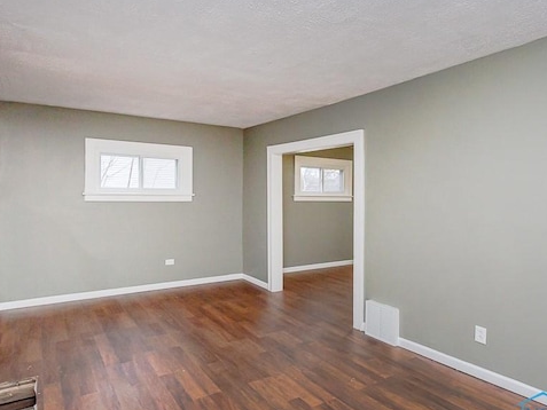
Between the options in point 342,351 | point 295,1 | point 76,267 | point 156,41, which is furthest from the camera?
point 76,267

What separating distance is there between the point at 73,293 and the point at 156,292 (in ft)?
3.38

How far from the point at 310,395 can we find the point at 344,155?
17.4 ft

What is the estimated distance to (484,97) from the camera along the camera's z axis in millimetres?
2830

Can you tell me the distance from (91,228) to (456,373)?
444cm

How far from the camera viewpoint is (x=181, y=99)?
4.16 m

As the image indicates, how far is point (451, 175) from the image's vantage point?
122 inches

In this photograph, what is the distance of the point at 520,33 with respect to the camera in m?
2.42

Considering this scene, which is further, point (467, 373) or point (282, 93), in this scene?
point (282, 93)

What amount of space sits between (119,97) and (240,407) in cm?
337

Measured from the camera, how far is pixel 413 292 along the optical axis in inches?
134

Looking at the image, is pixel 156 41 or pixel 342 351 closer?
pixel 156 41

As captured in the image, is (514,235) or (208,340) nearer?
(514,235)

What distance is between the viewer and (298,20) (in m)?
2.28

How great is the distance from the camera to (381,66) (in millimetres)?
3071

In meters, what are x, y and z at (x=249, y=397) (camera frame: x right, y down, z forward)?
(-0.17, 1.34, 2.59)

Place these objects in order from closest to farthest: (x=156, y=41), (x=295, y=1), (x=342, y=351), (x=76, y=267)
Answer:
(x=295, y=1) < (x=156, y=41) < (x=342, y=351) < (x=76, y=267)

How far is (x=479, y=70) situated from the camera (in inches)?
112

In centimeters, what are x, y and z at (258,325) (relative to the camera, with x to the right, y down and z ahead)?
(-16, 130, 400)

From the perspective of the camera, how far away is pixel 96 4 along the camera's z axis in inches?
82.5

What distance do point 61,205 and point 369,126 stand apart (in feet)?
12.7

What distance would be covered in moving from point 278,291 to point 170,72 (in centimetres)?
336

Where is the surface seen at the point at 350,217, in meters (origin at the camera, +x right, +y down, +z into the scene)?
(1.50, 0.23, 7.25)
